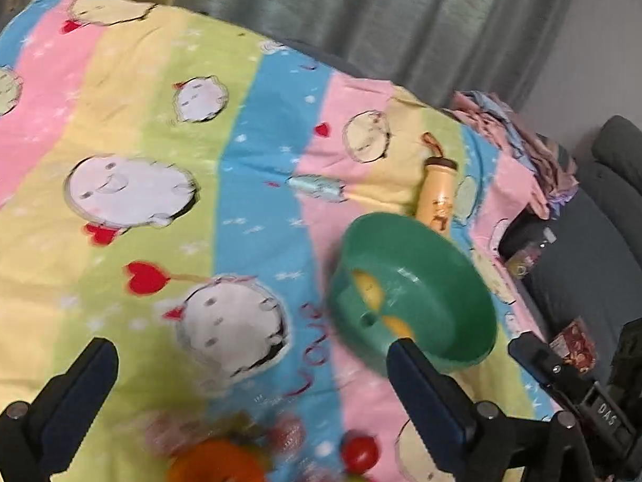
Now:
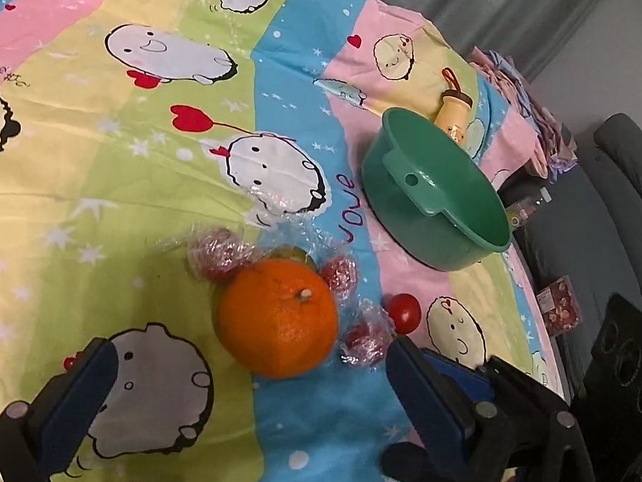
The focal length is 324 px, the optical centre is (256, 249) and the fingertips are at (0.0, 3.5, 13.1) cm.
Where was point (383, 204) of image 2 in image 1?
[348, 335]
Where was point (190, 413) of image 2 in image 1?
out of view
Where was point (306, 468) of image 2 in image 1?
out of view
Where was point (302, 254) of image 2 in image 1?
[246, 424]
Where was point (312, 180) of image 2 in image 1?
[272, 322]
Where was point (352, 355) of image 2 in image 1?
out of view
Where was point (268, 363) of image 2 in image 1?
out of view
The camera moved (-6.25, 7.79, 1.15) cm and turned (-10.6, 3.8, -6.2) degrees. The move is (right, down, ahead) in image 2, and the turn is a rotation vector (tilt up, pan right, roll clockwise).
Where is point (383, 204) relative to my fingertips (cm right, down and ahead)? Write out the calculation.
Same point in image 1: (348, 335)
Lens distortion: too large to triangulate
Depth by eye ≈ 29.6 cm
Right of the camera ≈ 12.4 cm
Down from the camera ≈ -4.3 cm
From the fingertips = (right, down, depth) - fingertips = (12.4, -4.3, 29.6) - (0.0, 3.5, 13.1) = (12.4, -7.8, 16.5) cm
Would closing now pinch that exact spot? no
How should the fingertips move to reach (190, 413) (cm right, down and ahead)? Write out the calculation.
Same point in image 1: out of view, so can't triangulate
Depth by eye ≈ 14.2 cm
Right of the camera ≈ -3.3 cm
Down from the camera ≈ 8.1 cm
From the fingertips = (right, down, depth) - fingertips = (-3.3, 8.1, 14.2) - (0.0, 3.5, 13.1) = (-3.3, 4.6, 1.1) cm
Would closing now pinch that exact spot? no
